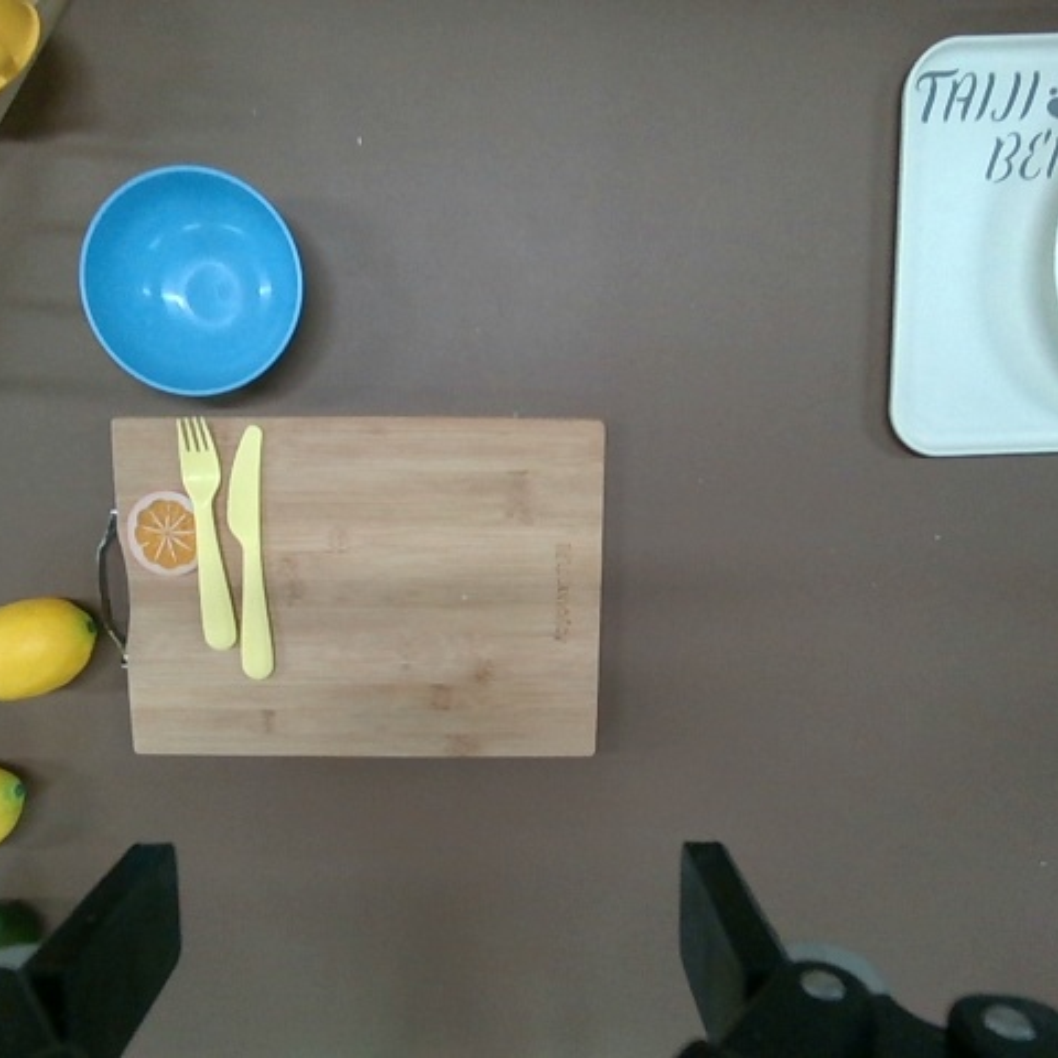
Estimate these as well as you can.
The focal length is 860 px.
The orange @ (162, 519) is roughly 5cm across.
